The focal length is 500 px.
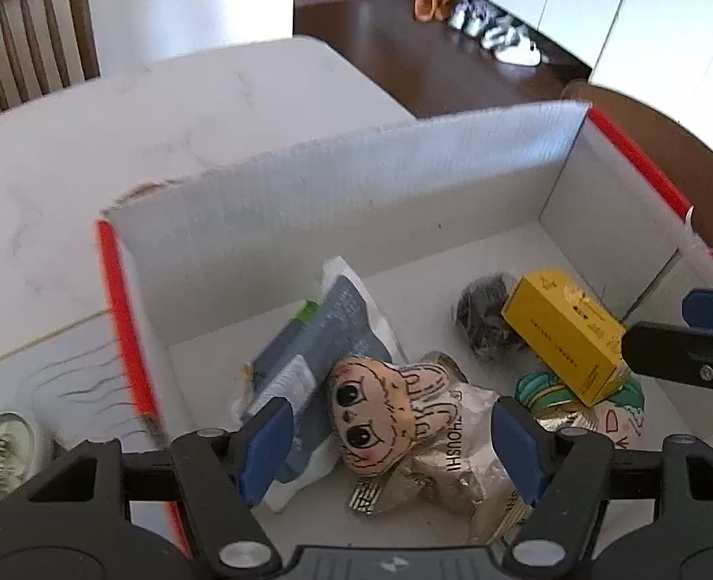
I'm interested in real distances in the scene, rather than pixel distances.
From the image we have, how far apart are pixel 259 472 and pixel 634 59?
1.96 metres

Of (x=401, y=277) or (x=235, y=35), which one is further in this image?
(x=235, y=35)

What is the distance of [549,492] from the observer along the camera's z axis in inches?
2.91

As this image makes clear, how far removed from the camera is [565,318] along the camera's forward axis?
22.6 cm

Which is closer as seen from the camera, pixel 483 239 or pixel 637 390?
pixel 637 390

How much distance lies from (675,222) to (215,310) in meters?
0.26

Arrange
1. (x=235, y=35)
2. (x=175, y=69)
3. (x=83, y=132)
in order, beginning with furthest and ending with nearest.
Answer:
(x=235, y=35)
(x=175, y=69)
(x=83, y=132)

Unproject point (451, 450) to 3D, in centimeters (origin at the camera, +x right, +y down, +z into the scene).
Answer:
(4.0, 6.9, 20.5)

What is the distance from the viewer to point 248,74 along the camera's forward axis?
44.0 cm

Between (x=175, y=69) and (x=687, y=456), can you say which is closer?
(x=687, y=456)

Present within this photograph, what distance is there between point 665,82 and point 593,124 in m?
1.64

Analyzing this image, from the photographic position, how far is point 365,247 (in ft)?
0.94

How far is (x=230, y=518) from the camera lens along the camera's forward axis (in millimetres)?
69

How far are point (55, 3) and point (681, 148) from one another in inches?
43.69

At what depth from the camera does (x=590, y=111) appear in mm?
267

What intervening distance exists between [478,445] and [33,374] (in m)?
0.25

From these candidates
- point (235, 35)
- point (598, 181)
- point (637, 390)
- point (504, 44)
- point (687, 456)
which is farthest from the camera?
point (504, 44)

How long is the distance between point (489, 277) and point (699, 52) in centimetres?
163.9

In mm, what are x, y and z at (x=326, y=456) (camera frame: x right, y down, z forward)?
(-14, 76, 220)

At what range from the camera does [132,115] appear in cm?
39.5

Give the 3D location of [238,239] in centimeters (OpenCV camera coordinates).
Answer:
(-5.7, -2.4, 23.5)

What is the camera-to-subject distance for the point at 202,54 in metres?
0.46

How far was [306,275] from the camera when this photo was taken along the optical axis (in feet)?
0.93
